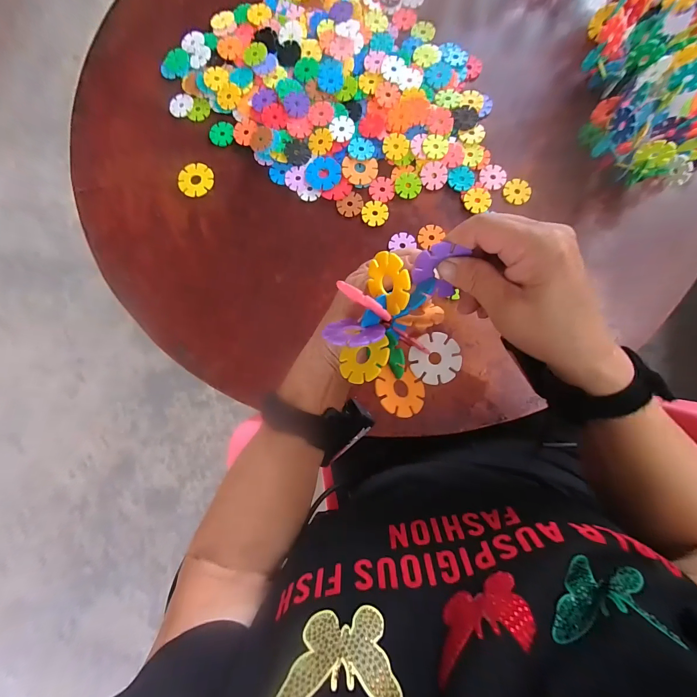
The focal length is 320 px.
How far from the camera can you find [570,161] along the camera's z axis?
37.7 centimetres

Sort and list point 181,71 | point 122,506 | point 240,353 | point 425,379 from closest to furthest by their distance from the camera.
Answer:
point 425,379, point 240,353, point 181,71, point 122,506

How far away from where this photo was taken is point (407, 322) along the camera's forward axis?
241mm

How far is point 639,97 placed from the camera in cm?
33.7

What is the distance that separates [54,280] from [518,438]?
125.7cm

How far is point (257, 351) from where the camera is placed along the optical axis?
0.368 m

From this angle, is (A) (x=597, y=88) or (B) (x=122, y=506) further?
(B) (x=122, y=506)

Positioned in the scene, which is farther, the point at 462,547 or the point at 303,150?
the point at 303,150

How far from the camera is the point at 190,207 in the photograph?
39.1 centimetres

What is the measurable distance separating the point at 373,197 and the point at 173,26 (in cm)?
35.9

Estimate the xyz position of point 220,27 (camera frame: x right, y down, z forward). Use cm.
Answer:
(-16.6, -41.7, 41.3)

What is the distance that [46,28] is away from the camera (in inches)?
40.89

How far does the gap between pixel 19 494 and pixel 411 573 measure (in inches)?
48.43

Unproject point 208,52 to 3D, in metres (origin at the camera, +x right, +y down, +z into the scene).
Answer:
(-0.181, -0.381, 0.410)

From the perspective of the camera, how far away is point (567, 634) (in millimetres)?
153

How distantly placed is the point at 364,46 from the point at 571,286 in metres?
0.425

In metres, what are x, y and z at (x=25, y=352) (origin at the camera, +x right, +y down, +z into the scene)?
(-0.925, 0.010, 0.911)

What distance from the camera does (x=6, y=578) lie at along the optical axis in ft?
2.642

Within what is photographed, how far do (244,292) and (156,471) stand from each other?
0.745 metres

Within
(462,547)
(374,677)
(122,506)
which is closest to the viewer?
(374,677)

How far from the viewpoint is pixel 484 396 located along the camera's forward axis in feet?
1.143

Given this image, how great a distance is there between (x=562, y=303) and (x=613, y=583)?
145 millimetres
